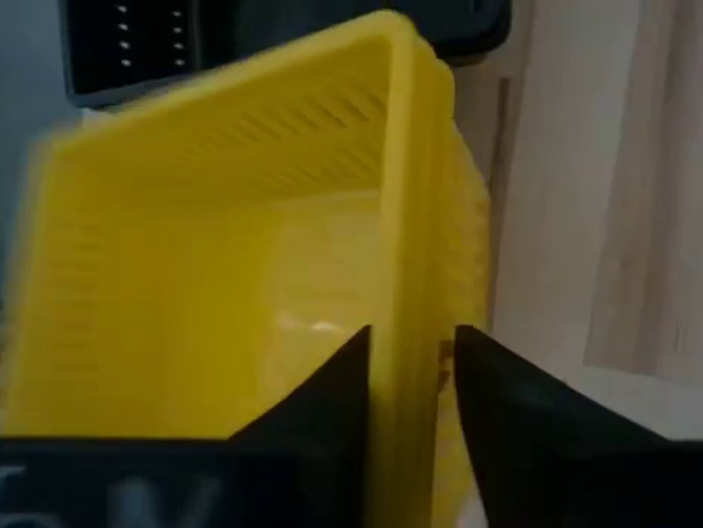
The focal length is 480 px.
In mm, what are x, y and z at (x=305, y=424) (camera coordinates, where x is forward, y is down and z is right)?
(63, 21, -6)

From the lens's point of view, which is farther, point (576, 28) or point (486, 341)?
point (576, 28)

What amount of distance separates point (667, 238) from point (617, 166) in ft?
0.116

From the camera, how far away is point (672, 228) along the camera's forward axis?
0.182m

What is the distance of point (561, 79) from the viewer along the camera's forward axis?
19.7cm

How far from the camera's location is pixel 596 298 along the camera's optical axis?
0.646 ft

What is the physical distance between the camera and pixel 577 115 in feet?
0.639

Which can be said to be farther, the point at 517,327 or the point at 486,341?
the point at 517,327

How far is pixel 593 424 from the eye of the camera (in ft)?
0.200

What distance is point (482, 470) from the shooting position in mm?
85

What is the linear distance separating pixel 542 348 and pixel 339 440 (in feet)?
0.571

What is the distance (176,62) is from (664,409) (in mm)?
269

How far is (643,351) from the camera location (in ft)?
0.625

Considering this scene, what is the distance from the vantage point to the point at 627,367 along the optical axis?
194 millimetres

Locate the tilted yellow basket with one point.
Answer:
(235, 264)

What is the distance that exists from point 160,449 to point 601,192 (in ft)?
0.664

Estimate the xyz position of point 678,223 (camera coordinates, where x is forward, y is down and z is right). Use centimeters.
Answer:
(18.1, -1.6, 13.2)
